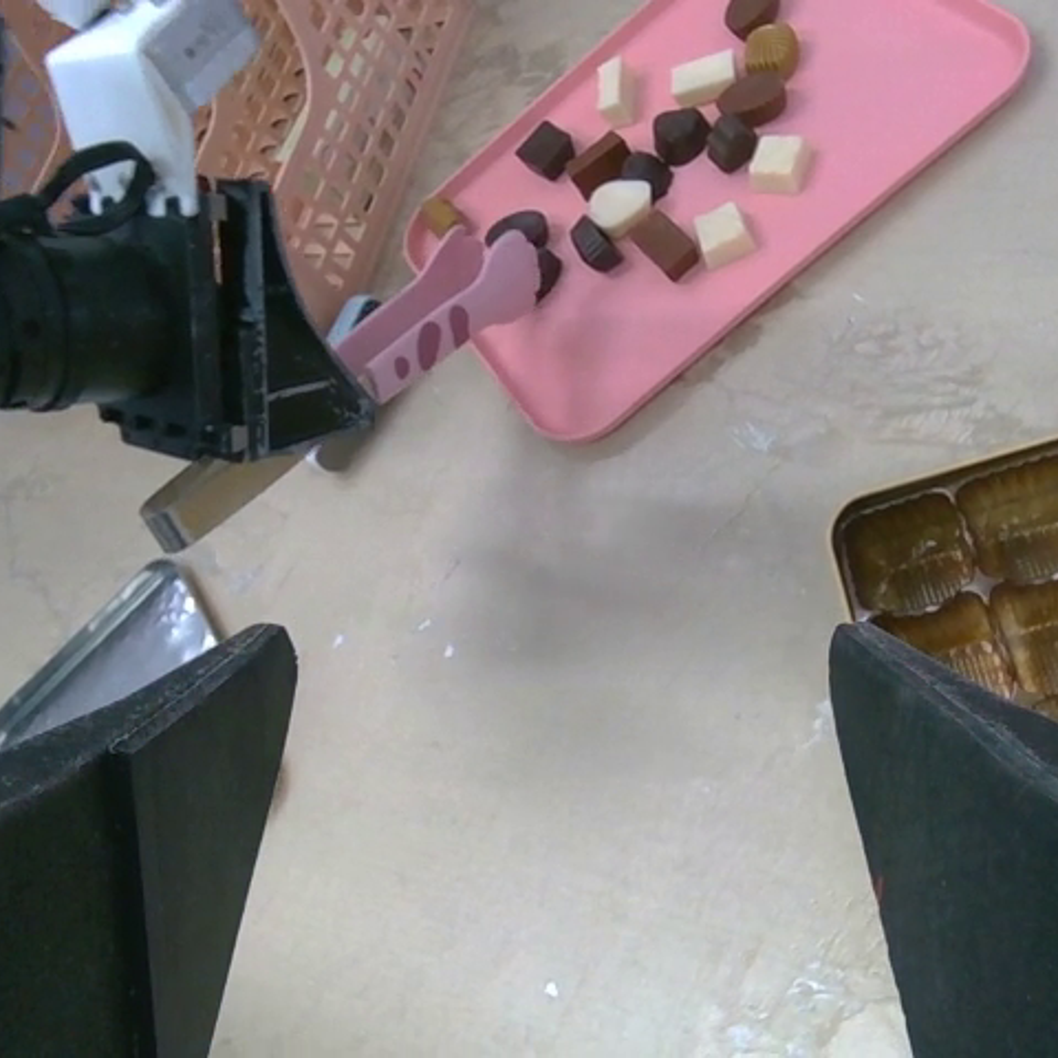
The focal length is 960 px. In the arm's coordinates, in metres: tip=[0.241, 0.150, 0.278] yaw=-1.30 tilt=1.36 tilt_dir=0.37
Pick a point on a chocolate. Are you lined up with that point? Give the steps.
Chocolate: pixel (684, 126)
Going straight down, the gripper lands at: (862, 850)
Offset right in the image ≈ -0.038 m
Offset up in the image ≈ 0.371 m
Image right, in the arm's axes = (cos(yaw), sin(yaw)) = (cos(-1.30), sin(-1.30)) = (0.267, -0.964)
Image up, in the arm's axes = (-sin(yaw), cos(yaw)) = (0.964, 0.267)
Move = offset right × image right + offset up × image up = -0.038 × (0.267, -0.964) + 0.371 × (0.964, 0.267) = (0.347, 0.136) m
New position = tip + move = (0.241, 0.150) + (0.347, 0.136) = (0.588, 0.286) m
Distance to move = √(0.347² + 0.136²) = 0.373 m
Lined up (within 0.02 m)? 0.373 ≥ 0.02, so no
